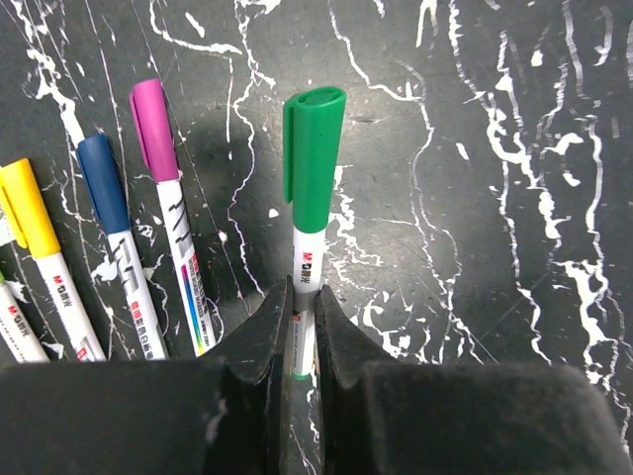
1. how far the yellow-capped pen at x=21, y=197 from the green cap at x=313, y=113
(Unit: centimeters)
14.1 cm.
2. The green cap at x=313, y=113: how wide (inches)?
0.5 in.
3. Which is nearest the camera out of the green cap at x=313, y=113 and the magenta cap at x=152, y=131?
The green cap.
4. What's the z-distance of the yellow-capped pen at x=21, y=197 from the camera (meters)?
0.159 m.
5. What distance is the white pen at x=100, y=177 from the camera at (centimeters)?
16.3 cm.
